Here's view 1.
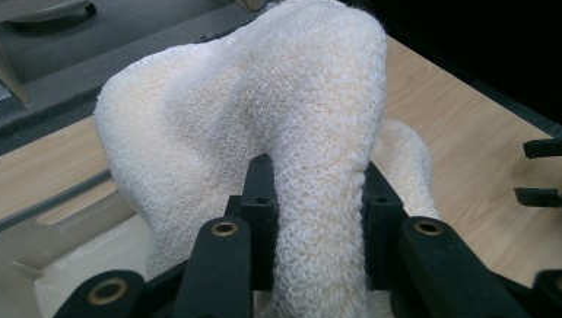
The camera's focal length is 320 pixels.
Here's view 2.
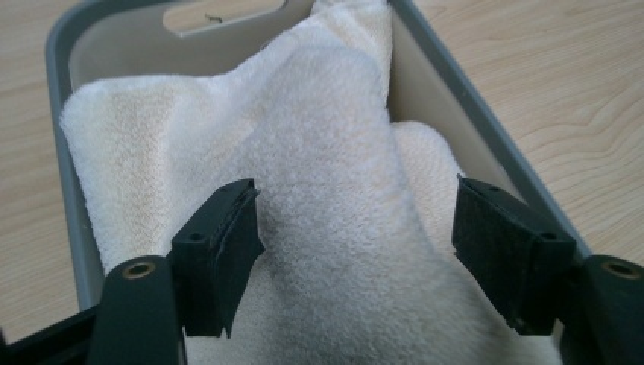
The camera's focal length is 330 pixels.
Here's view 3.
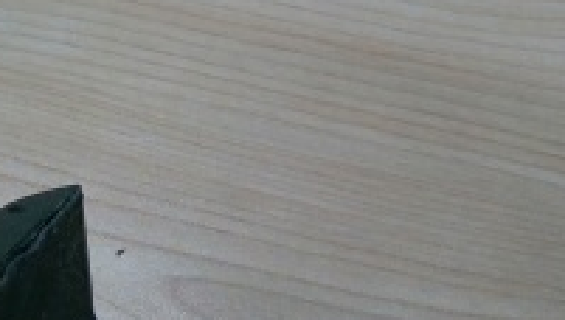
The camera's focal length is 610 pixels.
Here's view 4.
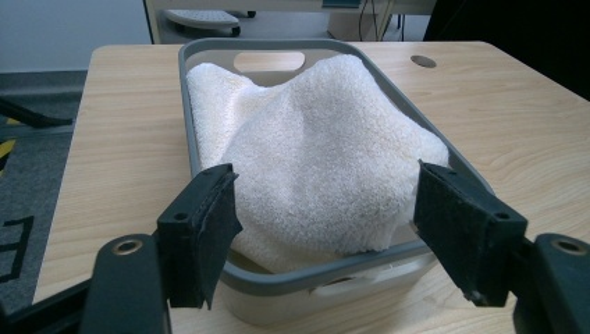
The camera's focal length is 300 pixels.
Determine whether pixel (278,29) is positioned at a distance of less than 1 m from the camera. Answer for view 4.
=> no
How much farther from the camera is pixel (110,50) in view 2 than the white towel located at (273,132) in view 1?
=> 0.096 m
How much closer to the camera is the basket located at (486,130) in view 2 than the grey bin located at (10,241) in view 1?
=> 0.138 m
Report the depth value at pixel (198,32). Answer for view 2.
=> ~0.222 m
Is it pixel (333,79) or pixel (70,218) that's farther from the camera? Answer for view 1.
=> pixel (70,218)
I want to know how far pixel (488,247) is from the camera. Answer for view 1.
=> ~0.383 m
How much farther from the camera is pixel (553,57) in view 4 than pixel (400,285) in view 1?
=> 0.856 m
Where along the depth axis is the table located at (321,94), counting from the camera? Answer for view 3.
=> ~0.160 m
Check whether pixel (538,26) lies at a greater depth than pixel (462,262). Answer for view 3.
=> yes
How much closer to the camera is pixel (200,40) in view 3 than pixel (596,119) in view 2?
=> 0.100 m
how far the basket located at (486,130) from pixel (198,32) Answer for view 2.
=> ~0.191 m
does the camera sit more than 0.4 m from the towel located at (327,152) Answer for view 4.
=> no
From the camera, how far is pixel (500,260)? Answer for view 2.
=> ~0.079 m
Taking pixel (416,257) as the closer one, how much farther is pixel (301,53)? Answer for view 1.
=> ~0.037 m
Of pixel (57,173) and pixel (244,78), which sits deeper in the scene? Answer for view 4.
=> pixel (57,173)
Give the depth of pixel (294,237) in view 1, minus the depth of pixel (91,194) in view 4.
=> -0.186 m
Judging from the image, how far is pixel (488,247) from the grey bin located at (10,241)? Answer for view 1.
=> ~0.521 m
